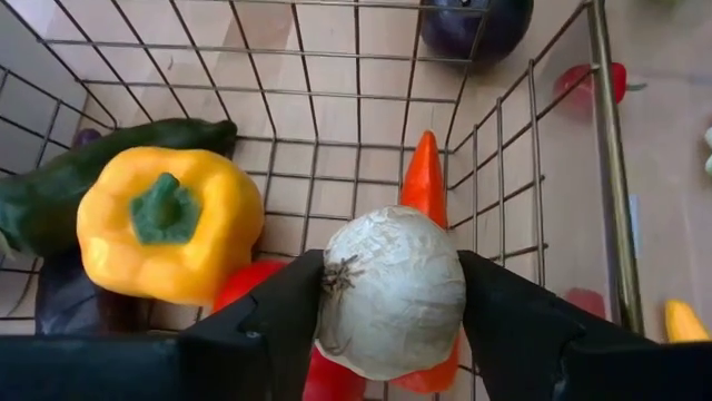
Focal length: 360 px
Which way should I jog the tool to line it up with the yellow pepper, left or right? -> That's left.
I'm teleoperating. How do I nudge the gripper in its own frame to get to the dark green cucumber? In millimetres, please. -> 150mm left, 6mm up and 67mm forward to reach the dark green cucumber.
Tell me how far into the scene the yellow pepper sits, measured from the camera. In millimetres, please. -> I'd estimate 154mm.
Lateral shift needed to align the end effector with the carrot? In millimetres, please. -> I'd say 24mm right.
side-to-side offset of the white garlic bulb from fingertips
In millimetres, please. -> Looks like 3mm left.
